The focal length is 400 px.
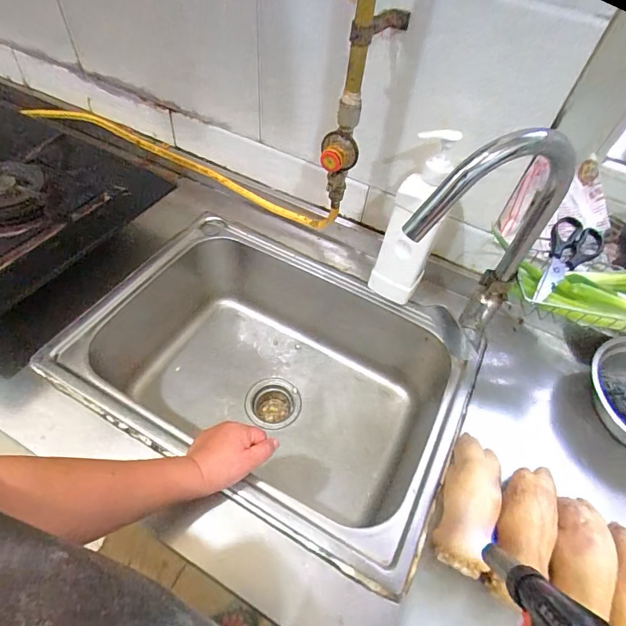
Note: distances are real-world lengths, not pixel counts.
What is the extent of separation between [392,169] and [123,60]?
1.852ft

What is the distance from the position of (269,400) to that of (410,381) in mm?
296

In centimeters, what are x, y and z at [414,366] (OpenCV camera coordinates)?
(20.0, 10.6, 79.4)

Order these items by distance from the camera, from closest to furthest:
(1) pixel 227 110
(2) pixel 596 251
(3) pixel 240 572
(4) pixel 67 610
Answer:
(4) pixel 67 610, (3) pixel 240 572, (2) pixel 596 251, (1) pixel 227 110

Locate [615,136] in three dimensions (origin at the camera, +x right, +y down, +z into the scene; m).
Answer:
(0.467, -0.273, 0.622)

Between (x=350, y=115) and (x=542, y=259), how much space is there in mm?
358

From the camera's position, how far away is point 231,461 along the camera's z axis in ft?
1.600

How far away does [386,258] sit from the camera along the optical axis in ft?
2.238

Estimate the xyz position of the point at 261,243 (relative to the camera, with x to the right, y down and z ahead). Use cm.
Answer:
(-10.3, -13.9, 80.3)

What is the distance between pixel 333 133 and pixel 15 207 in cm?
49.3

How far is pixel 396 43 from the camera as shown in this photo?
0.539 meters

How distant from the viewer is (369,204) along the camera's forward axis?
0.766 m

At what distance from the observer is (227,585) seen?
46.7cm

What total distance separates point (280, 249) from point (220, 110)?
28.1 cm

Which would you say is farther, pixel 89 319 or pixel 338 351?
pixel 338 351

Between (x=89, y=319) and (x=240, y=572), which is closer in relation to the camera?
(x=240, y=572)

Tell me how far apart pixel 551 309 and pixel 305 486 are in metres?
0.479

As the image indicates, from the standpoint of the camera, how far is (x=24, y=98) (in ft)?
3.208

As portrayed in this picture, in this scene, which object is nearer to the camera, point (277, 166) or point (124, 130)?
point (277, 166)

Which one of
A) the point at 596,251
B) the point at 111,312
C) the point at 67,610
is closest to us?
the point at 67,610

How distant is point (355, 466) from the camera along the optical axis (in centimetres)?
73.5

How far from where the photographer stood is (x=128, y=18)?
0.692 m

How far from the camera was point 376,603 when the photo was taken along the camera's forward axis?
461mm
